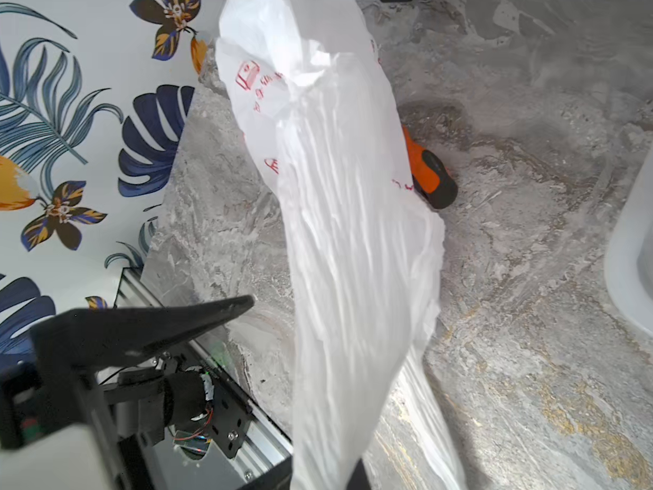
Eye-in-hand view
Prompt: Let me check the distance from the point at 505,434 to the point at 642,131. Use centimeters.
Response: 25.3 centimeters.

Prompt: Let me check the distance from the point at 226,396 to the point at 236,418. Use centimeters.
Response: 3.2 centimeters.

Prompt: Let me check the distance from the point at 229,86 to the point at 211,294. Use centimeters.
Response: 39.4 centimeters.

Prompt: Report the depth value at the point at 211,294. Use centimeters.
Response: 53.6 centimeters.

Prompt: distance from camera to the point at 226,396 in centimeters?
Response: 48.2 centimeters.

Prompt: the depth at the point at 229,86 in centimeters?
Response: 19.0 centimeters.

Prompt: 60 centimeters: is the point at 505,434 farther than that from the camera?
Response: No.

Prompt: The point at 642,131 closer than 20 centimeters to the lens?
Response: No.

